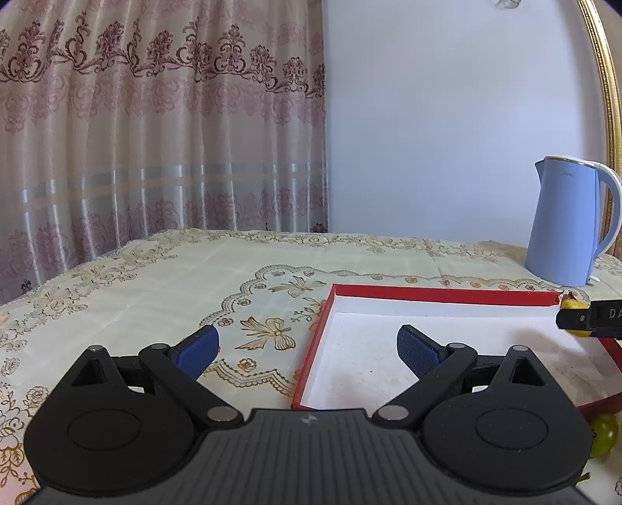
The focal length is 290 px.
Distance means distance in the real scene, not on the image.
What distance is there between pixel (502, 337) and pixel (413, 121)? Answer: 107.2 cm
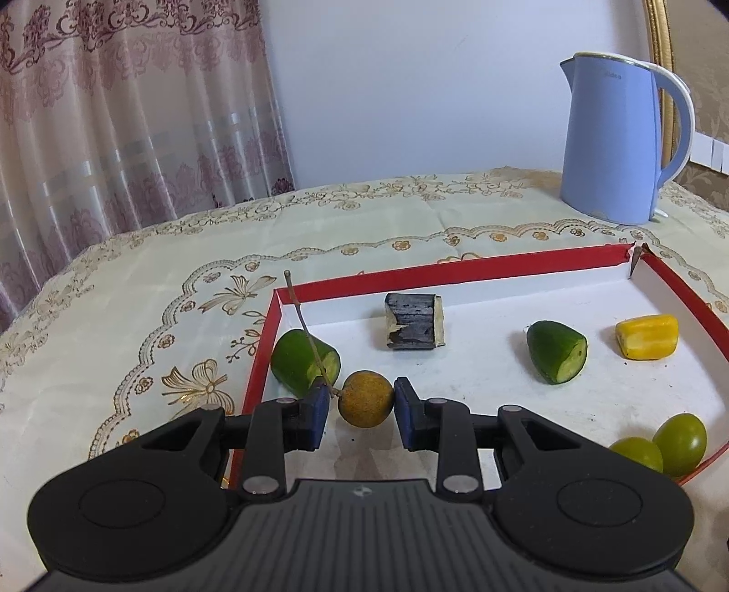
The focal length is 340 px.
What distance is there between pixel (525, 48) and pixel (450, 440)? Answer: 113.6 cm
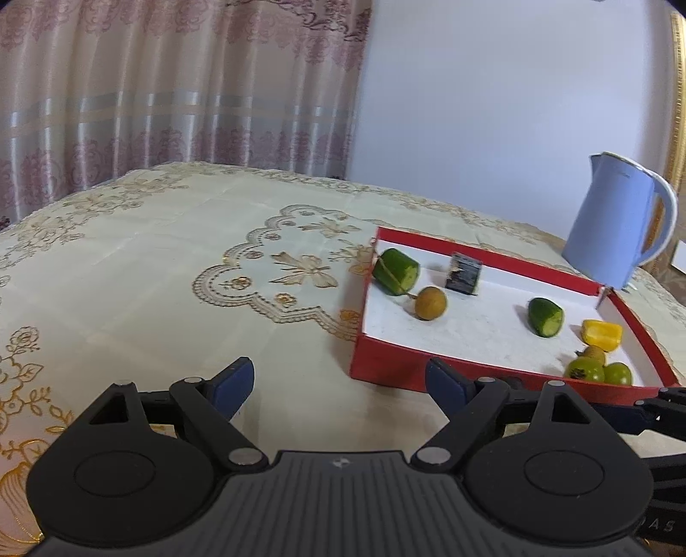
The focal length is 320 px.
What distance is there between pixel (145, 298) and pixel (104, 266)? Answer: 8.0 cm
